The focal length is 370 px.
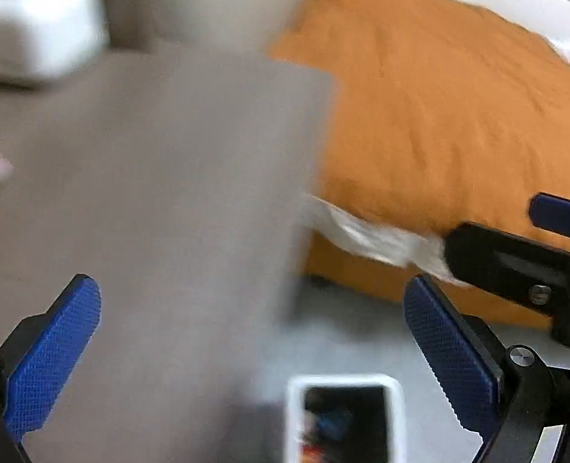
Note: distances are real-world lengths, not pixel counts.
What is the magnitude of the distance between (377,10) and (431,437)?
1.427 m

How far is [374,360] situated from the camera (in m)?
0.988

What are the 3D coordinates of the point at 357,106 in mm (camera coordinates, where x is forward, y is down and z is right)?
(780, -270, 165)

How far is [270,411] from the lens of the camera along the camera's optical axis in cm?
87.2

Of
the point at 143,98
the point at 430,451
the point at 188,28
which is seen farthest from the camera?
the point at 430,451

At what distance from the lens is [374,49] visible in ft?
3.218

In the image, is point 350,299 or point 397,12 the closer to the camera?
point 350,299

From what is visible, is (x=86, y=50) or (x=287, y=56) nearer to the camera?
(x=86, y=50)

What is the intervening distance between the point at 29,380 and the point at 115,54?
0.379 m

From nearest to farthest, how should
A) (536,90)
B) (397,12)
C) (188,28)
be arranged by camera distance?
(188,28) < (536,90) < (397,12)

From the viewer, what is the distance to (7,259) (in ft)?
0.602

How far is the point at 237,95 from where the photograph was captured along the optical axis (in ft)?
1.031

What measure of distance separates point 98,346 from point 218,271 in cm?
7.9

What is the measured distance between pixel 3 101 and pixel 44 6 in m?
0.103

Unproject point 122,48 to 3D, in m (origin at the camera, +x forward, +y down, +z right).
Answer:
(0.348, -0.200, -0.178)

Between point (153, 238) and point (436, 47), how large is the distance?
1.246m

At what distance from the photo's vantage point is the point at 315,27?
1018 mm

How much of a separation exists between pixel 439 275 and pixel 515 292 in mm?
720

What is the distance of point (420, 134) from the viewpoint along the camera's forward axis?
2.493ft

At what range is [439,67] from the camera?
3.257ft

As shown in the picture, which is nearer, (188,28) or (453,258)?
(453,258)

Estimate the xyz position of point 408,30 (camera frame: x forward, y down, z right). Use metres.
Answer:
(1.143, -0.694, 0.460)

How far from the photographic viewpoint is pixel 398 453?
0.577 m
